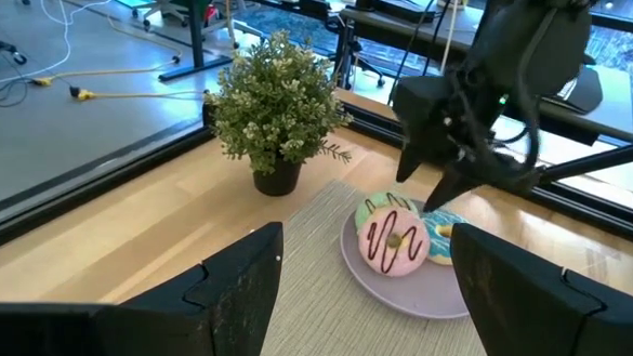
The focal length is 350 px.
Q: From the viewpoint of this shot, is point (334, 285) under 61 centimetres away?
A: Yes.
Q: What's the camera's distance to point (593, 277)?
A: Approx. 46.5 centimetres.
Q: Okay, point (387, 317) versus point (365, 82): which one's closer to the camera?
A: Point (387, 317).
